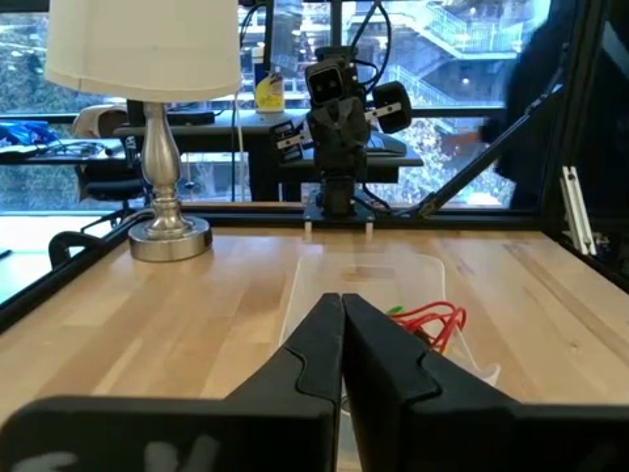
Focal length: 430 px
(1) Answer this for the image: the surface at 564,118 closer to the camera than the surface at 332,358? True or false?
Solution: False.
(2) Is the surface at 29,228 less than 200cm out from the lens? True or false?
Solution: False.
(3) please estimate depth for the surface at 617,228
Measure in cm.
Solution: 75cm.
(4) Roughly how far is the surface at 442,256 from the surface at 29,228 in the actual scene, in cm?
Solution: 350cm.
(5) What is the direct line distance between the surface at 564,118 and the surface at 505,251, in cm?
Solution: 23cm.
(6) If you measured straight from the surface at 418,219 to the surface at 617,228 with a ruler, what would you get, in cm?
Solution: 34cm.
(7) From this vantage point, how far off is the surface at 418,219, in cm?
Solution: 77cm.
